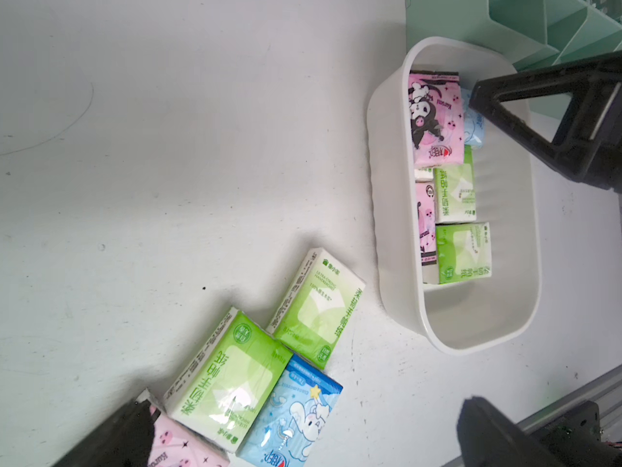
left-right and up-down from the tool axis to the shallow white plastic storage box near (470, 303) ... Right 176 millimetres / down 137 millimetres
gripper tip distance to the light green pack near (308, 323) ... 152 millimetres
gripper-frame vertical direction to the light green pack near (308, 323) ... Down
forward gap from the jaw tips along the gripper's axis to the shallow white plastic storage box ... 218 millimetres
